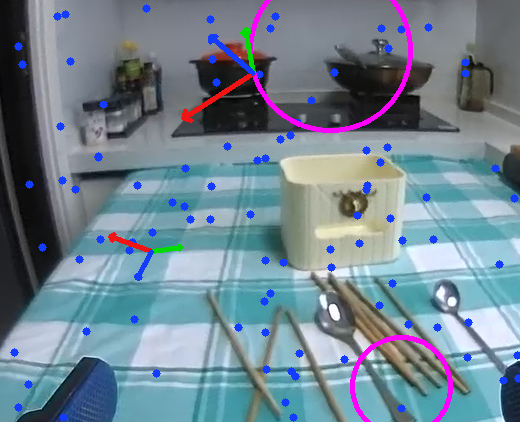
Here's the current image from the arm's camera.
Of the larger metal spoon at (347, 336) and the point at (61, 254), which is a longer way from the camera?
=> The point at (61, 254)
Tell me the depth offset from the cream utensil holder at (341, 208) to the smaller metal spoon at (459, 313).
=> -8.2 centimeters
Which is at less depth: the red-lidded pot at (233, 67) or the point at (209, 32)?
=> The red-lidded pot at (233, 67)
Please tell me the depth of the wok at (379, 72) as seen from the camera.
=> 113.9 centimeters
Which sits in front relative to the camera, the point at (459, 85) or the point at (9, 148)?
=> The point at (9, 148)
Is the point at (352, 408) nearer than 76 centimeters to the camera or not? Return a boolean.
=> True
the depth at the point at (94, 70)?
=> 119.7 centimeters
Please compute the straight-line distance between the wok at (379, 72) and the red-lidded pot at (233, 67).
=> 38.3 centimeters
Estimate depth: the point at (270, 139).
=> 106.7 centimeters
